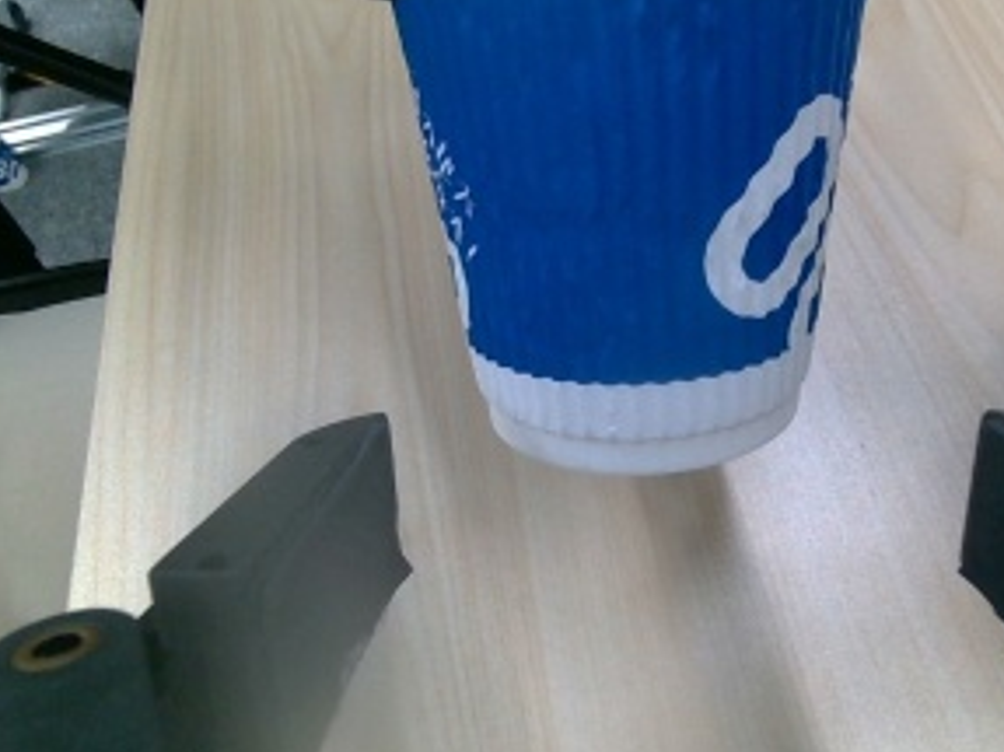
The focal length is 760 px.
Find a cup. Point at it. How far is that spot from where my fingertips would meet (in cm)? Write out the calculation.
Where the fingertips would meet: at (674, 452), depth ≈ 11.2 cm
Cup: at (645, 215), depth ≈ 9.1 cm
Ahead = object depth − fingertip depth = 9.1 − 11.2 = -2.1 cm
Right of the fingertips ≈ -0.5 cm
Down from the fingertips ≈ -3.0 cm
Distance = √(ahead² + right² + down²) = √((-2.1)² + (-0.5)² + (-3.0)²) = 3.7 cm
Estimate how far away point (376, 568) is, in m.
0.09
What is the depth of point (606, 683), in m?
0.16
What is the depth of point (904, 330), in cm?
19.3
